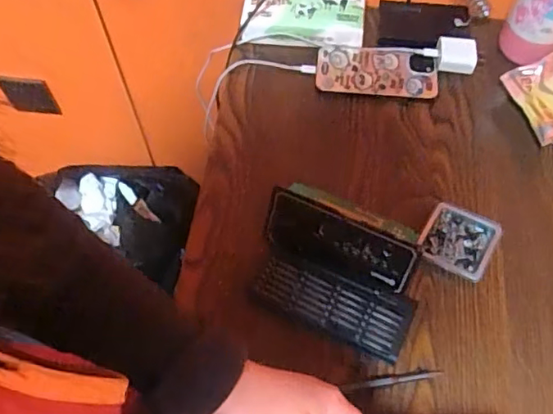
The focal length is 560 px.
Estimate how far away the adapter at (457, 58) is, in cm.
65.8
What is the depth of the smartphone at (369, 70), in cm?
66.0
